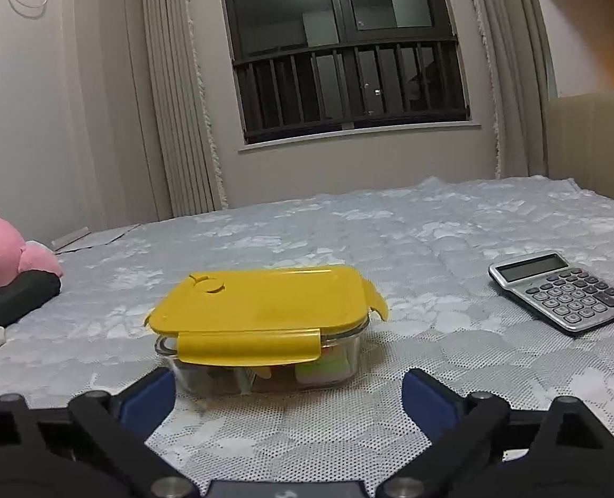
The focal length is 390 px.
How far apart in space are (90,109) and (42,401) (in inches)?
66.12

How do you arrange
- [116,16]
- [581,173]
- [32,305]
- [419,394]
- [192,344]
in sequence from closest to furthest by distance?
[419,394], [192,344], [32,305], [581,173], [116,16]

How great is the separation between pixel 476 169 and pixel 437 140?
0.289m

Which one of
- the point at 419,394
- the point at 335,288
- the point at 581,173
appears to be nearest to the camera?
the point at 419,394

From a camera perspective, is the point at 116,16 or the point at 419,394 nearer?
the point at 419,394

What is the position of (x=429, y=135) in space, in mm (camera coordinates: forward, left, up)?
(2172, -717, 670)

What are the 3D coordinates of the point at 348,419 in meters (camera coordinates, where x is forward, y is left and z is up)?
(0.275, -0.033, -0.128)

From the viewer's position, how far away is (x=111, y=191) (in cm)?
172.2

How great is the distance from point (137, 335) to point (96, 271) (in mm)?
495

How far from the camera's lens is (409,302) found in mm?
465

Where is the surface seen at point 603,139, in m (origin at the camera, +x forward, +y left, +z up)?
(0.964, -0.948, 0.370)

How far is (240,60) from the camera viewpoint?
7.159ft

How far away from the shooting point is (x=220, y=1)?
2.056 m

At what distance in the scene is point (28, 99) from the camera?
3.844 feet

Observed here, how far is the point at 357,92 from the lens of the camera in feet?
7.346

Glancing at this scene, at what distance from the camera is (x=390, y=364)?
13.56 inches

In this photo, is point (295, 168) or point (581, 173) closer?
point (581, 173)

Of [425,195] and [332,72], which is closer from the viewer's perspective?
[425,195]

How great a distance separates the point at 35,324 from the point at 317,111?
2036 millimetres

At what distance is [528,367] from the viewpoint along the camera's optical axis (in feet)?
0.970

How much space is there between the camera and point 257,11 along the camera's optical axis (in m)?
2.127

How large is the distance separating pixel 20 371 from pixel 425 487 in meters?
0.534

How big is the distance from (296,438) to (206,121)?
2.200 m
